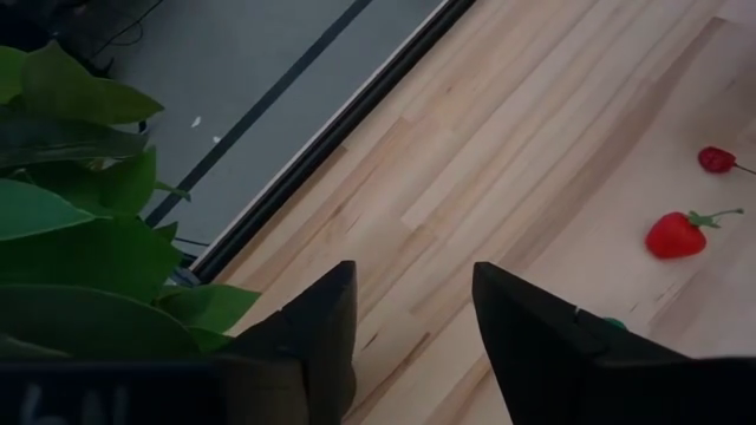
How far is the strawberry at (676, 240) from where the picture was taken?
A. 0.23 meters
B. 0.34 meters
B
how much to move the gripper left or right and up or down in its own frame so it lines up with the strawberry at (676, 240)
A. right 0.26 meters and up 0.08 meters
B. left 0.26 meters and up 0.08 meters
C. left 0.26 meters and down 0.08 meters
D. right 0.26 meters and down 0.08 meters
D
